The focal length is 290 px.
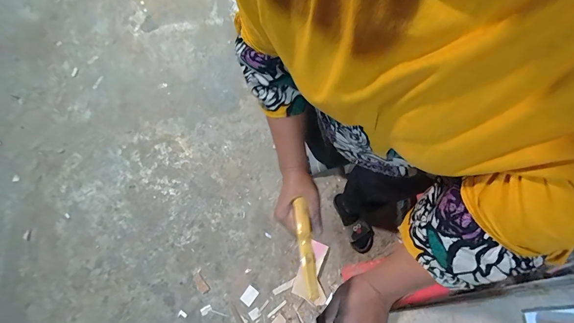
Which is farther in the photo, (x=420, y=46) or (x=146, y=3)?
(x=146, y=3)

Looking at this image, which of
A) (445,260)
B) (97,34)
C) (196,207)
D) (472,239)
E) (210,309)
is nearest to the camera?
(472,239)

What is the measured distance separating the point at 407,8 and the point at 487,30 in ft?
0.16

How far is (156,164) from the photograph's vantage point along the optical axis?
51.20 inches

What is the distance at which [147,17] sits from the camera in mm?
1559

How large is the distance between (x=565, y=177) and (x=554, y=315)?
1.269ft

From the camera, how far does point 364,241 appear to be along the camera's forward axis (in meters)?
1.16

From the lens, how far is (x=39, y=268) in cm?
117.4

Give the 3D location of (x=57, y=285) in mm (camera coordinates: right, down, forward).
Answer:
(-911, 492, 1154)

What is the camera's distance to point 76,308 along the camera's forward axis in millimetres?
1117

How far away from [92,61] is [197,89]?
1.853ft

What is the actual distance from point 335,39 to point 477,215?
0.22 meters

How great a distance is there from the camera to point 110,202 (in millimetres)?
1249

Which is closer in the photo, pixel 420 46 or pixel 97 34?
pixel 420 46

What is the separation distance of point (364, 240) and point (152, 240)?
34.09 inches

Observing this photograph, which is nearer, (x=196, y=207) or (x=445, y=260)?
(x=445, y=260)

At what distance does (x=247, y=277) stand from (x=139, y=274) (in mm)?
429

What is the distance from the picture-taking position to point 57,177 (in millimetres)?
1280

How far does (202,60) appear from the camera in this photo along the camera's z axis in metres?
1.47

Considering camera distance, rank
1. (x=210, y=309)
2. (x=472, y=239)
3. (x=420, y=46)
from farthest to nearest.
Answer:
(x=210, y=309) > (x=472, y=239) > (x=420, y=46)

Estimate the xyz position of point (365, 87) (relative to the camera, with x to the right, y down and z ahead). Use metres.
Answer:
(0.071, -0.067, 0.262)

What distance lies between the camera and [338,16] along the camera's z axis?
232 millimetres

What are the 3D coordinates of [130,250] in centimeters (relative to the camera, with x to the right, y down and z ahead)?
(-64.0, 36.2, 118.8)
